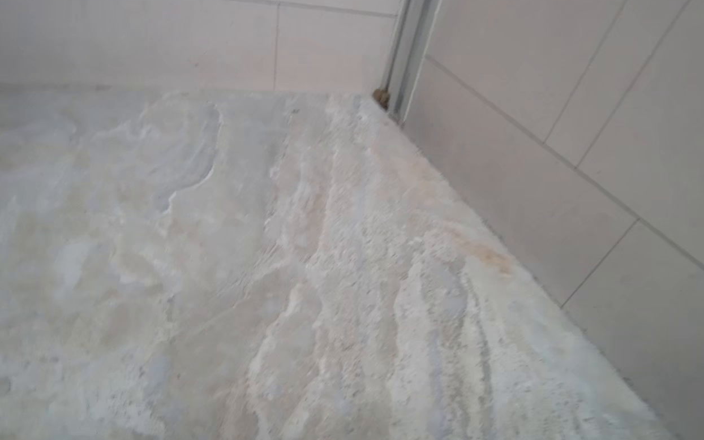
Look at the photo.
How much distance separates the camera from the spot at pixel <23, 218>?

8.8 inches.

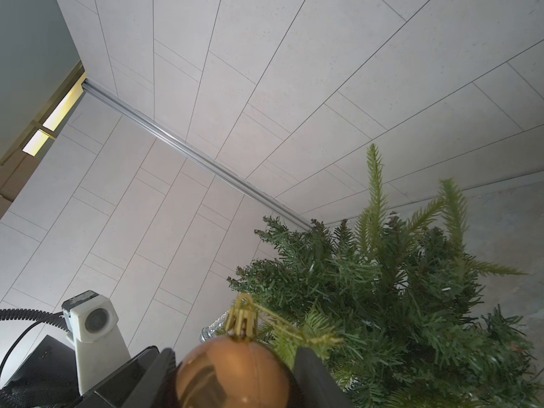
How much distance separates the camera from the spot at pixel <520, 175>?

20.3 inches.

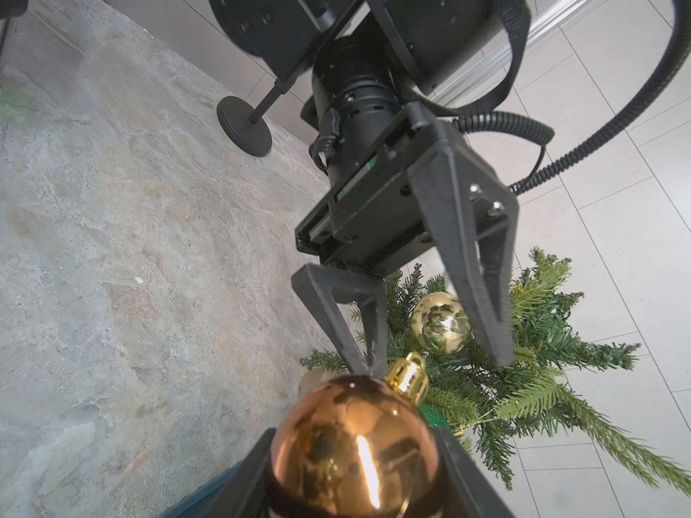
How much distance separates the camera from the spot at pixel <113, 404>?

11.3 inches.

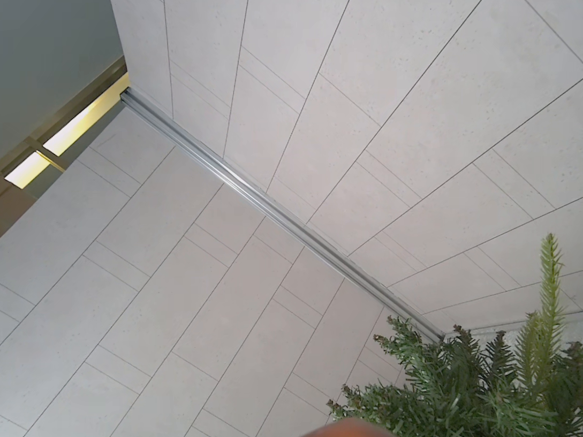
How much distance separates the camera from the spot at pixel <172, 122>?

36.4 inches.

